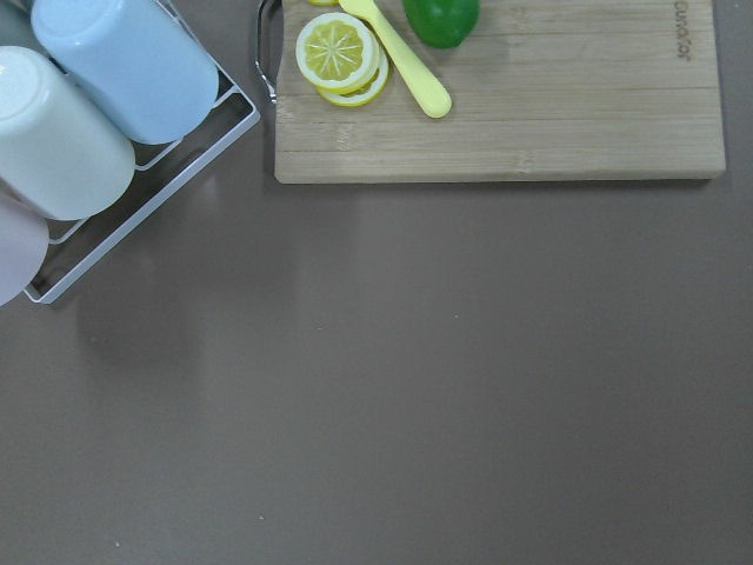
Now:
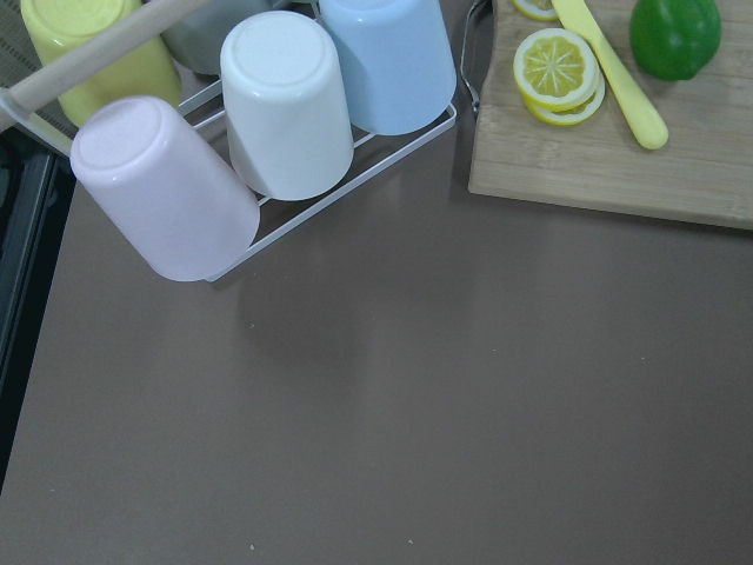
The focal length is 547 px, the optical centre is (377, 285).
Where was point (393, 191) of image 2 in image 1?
[210, 191]
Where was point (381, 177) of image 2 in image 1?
[197, 179]
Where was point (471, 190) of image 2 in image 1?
[280, 180]
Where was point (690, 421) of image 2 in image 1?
[504, 368]
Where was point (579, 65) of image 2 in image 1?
[358, 46]
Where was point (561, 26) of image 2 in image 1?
[340, 9]
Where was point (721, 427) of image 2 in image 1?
[533, 369]
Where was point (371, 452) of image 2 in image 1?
[216, 440]
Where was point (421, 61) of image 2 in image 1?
[156, 74]
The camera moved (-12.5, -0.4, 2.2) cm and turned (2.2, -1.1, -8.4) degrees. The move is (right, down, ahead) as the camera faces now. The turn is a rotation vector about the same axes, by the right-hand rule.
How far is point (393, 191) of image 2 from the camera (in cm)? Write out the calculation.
Same point in image 1: (210, 191)
Lens distortion: small
Without the rotation = (210, 191) rotated by (-2.2, 1.1, 8.4) degrees = (236, 191)
Parallax in x = 236 - 393 = -157 px
Pixels from centre = 236 - 377 = -141 px
Depth = (focal length * move right - pixels from centre * move ahead) / parallax = (547 * (-12.5) - (-141) * 2.2) / (-157) = (-6837.5 - (-310.2)) / (-157) = -6527.3 / (-157) = 41.6 cm
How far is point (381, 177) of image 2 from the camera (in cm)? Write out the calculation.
Same point in image 1: (197, 179)
Lens distortion: small
Without the rotation = (197, 179) rotated by (-2.2, 1.1, 8.4) degrees = (225, 177)
Parallax in x = 225 - 381 = -156 px
Pixels from centre = 225 - 377 = -152 px
Depth = (focal length * move right - pixels from centre * move ahead) / parallax = (547 * (-12.5) - (-152) * 2.2) / (-156) = (-6837.5 - (-334.4)) / (-156) = -6503.1 / (-156) = 41.7 cm
